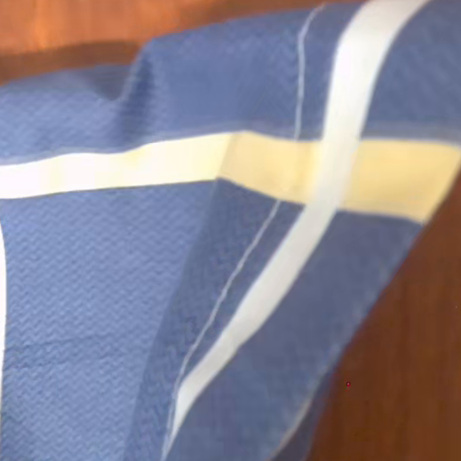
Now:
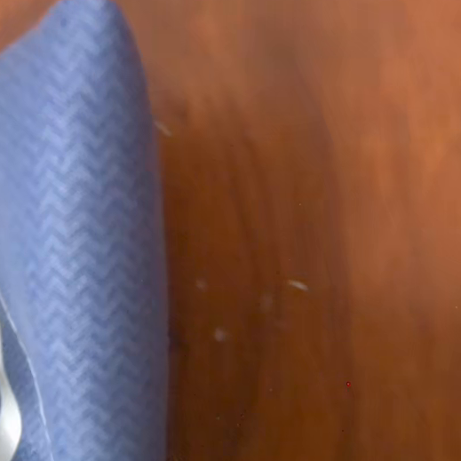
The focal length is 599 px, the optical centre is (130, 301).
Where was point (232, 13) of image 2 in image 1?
[55, 24]
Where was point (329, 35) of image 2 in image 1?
[116, 45]
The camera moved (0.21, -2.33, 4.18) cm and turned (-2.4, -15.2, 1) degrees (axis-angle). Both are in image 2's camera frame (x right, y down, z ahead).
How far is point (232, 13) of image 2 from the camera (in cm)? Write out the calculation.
In image 1: (55, 24)
Lens distortion: small, but non-square pixels can throw off triangulation
Depth ≈ 9.7 cm
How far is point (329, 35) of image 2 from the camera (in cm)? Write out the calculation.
In image 1: (116, 45)
Lens distortion: small, but non-square pixels can throw off triangulation
Depth ≈ 8.7 cm
